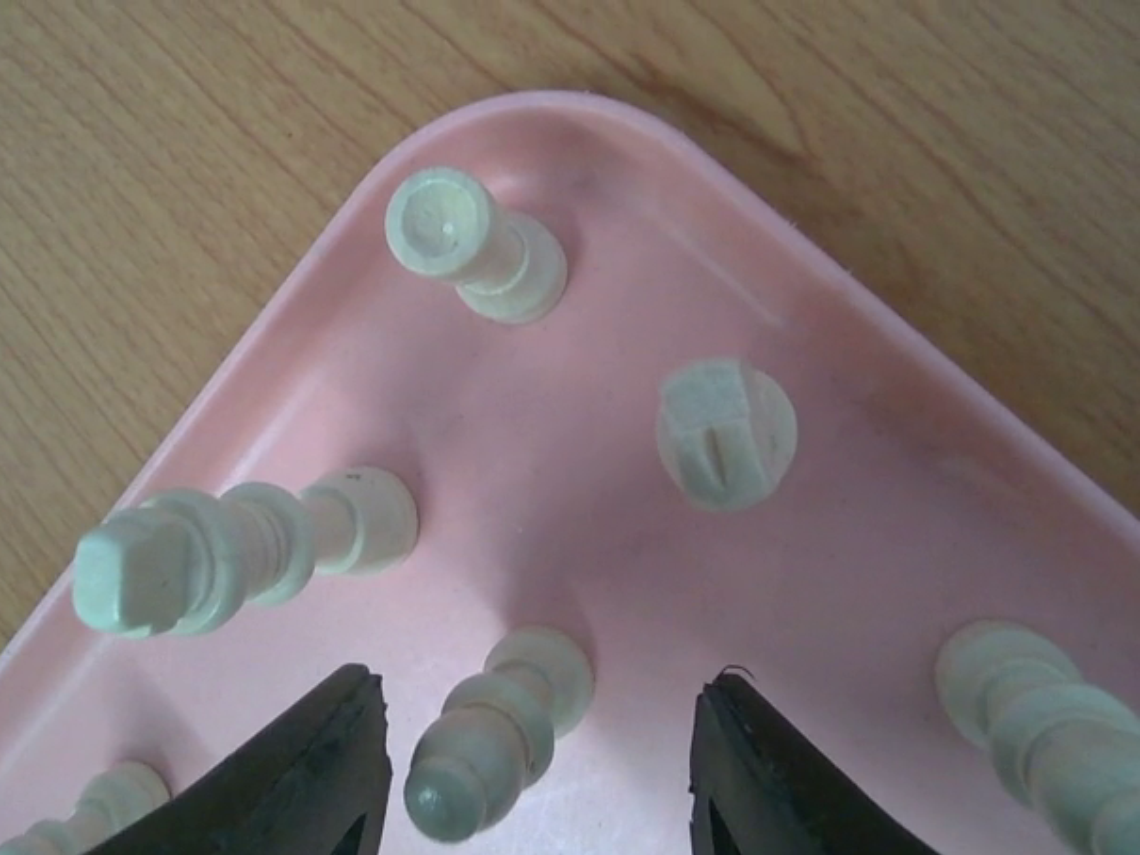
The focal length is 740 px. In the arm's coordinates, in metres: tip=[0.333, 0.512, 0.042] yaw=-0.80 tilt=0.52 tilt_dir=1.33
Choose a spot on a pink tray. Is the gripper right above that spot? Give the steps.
Pink tray: pixel (556, 490)
Where the gripper would land: (546, 712)
Error right in the picture: about -0.004 m
Error up in the picture: about 0.028 m
Picture right, in the arm's axes = (cos(yaw), sin(yaw)) = (cos(-0.80), sin(-0.80)) = (0.697, -0.717)
Picture up, in the arm's axes = (-sin(yaw), cos(yaw)) = (0.717, 0.697)
Move = error right * picture right + error up * picture up = -0.004 * (0.697, -0.717) + 0.028 * (0.717, 0.697) = (0.017, 0.022) m
Goal = tip + move = (0.333, 0.512) + (0.017, 0.022) = (0.350, 0.534) m
Length of the move = sqrt(0.017^2 + 0.022^2) = 0.028 m
Lined up (within 0.02 m)? 0.028 >= 0.02, so no
